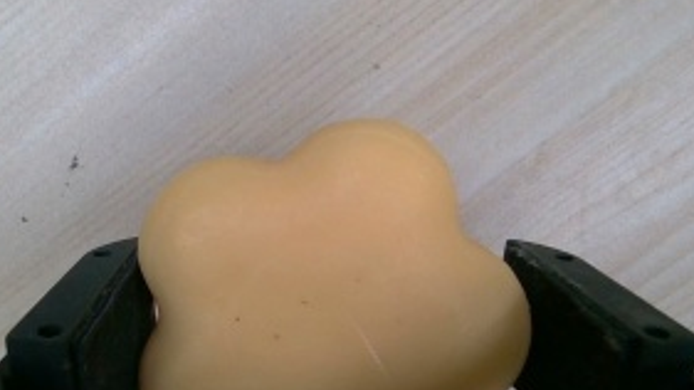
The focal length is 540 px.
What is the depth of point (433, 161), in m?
0.09
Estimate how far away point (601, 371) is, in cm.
7.6
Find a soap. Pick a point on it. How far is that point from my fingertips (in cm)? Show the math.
Where the fingertips would meet: pixel (339, 286), depth ≈ 11.2 cm
Soap: pixel (339, 336), depth ≈ 7.9 cm
Ahead = object depth - fingertip depth = 7.9 - 11.2 = -3.3 cm
Right of the fingertips ≈ -0.3 cm
Down from the fingertips ≈ 0.7 cm
Total distance = √(ahead² + right² + down²) = √((-3.3)² + (-0.3)² + 0.7²) = 3.4 cm
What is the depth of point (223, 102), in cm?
13.4
